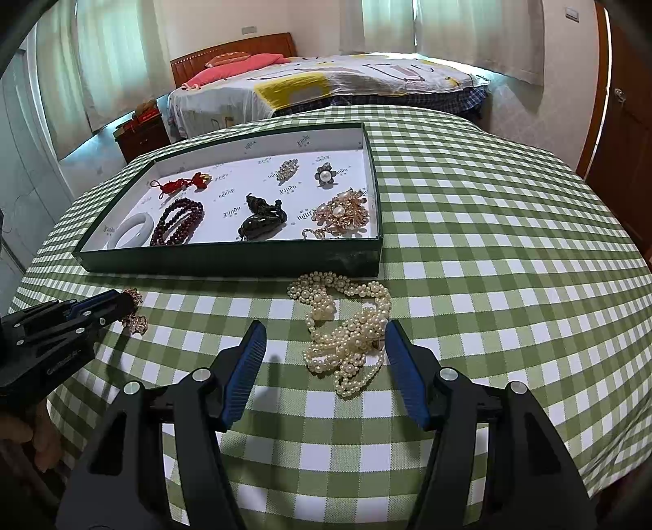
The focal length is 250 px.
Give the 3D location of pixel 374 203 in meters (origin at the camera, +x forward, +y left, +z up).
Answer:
(0.175, -0.035, 0.042)

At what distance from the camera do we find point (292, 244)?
141 mm

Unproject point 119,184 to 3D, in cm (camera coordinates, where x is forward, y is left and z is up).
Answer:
(37.3, 43.2, 16.3)

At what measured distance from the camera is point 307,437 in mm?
101

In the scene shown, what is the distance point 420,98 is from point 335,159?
2.765 feet

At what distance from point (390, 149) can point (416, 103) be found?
0.765 metres

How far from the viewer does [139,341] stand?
14.1cm

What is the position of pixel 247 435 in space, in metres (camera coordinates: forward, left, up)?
(0.102, 0.040, -0.088)

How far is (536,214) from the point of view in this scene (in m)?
0.193

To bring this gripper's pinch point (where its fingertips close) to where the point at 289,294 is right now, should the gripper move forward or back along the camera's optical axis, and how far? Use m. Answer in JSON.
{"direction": "forward", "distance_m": 0.029}

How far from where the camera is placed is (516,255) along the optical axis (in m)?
0.161

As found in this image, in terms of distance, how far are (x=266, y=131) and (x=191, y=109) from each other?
47.48 inches

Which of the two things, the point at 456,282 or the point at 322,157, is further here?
the point at 322,157

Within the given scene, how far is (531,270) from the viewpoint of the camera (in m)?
0.149

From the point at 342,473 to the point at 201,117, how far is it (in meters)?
1.274

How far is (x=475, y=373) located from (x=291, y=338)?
0.350ft

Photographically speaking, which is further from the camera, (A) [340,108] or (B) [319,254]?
(A) [340,108]

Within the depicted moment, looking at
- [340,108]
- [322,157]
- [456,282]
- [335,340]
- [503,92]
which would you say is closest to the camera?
[335,340]

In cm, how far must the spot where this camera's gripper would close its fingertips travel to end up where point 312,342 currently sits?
1.4

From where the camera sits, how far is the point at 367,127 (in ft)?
1.123

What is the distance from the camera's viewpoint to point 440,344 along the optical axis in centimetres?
12.6

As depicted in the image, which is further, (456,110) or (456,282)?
(456,110)

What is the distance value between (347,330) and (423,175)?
0.194 m

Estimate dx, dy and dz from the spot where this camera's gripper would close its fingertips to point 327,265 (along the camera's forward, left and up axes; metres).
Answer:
(0.024, 0.000, 0.035)

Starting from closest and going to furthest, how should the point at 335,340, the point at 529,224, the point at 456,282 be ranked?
the point at 335,340, the point at 456,282, the point at 529,224

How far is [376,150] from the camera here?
293 mm

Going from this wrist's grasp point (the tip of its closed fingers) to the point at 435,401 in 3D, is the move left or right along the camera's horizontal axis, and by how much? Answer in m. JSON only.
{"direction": "right", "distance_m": 0.034}
